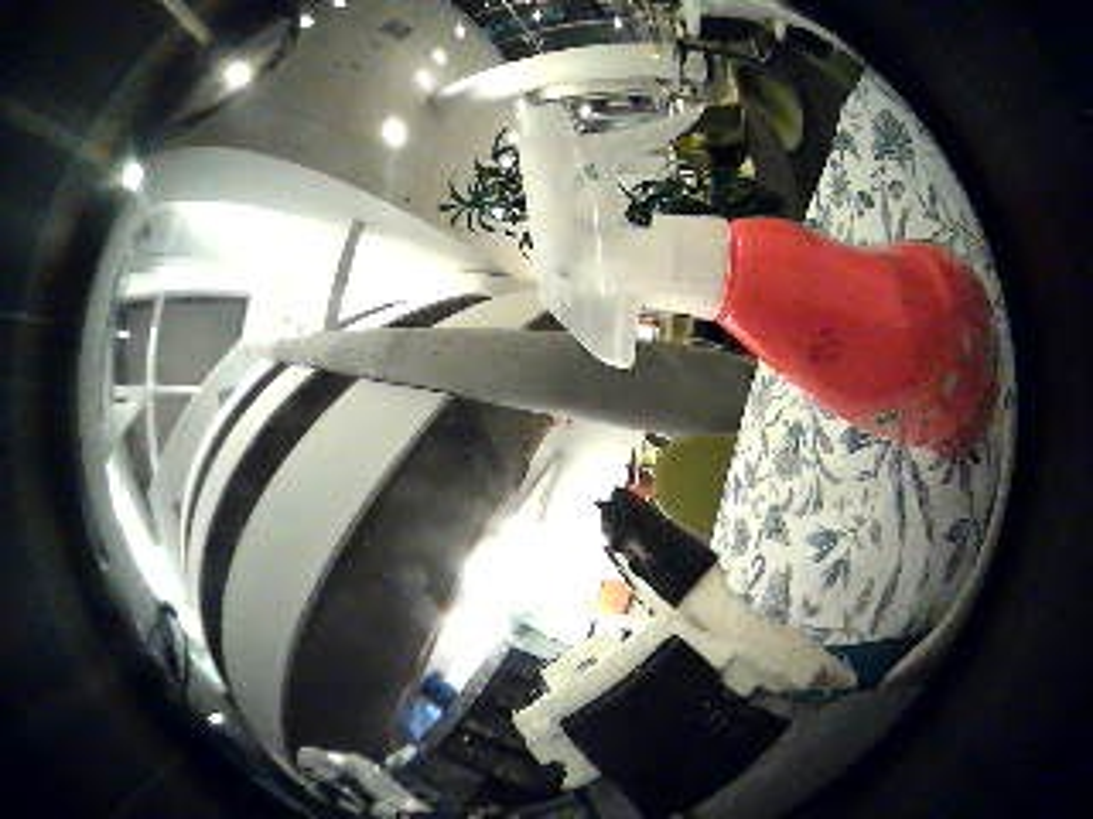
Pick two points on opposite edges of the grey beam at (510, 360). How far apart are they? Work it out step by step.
Actual span ≈ 53.5 cm
Edge pixels: (506, 405), (513, 330)
Span in the image = sqrt((513 - 506)^2 + (405 - 330)^2) = 75 px
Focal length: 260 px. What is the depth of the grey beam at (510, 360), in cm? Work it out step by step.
Distance from the camera = focal length * actual span / span in the image = 260 * 53.5 / 75 = 185.5 cm
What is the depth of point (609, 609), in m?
3.496
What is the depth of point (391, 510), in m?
1.609
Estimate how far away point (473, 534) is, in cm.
259.3
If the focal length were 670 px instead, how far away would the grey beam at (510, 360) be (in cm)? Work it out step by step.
Distance from the camera = focal length * actual span / span in the image = 670 * 53.5 / 75 = 477.9 cm
